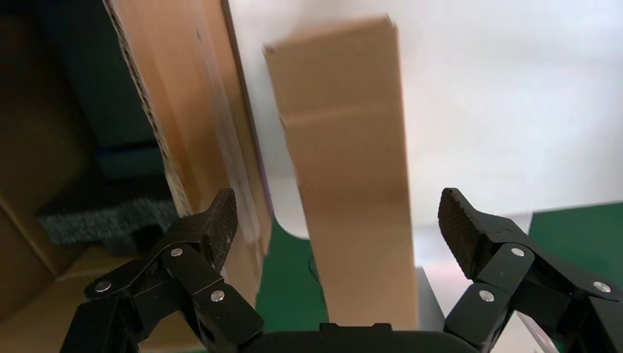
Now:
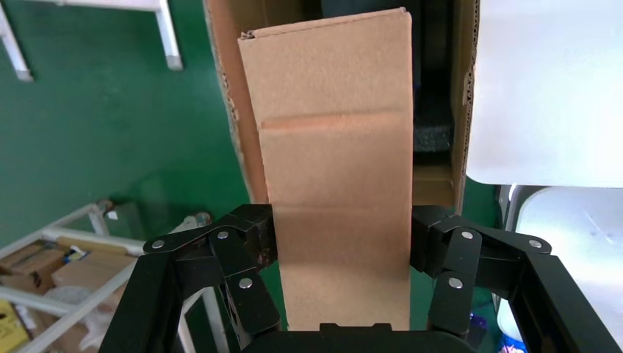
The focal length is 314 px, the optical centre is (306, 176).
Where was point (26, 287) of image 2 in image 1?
out of view
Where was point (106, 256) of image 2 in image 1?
out of view
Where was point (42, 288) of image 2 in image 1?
out of view
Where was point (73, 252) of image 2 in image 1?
out of view
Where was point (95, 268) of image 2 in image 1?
out of view
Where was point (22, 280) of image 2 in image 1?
out of view
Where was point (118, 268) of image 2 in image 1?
out of view
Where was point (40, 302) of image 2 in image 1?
out of view
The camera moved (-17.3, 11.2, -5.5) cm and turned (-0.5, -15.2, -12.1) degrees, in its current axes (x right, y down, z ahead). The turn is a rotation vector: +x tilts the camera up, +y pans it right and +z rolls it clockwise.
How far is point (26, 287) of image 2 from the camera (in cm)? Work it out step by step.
Same point in image 1: out of view, so can't triangulate
Depth ≈ 126.2 cm
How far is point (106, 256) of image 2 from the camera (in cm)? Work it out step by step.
Same point in image 1: out of view, so can't triangulate
Depth ≈ 132.6 cm
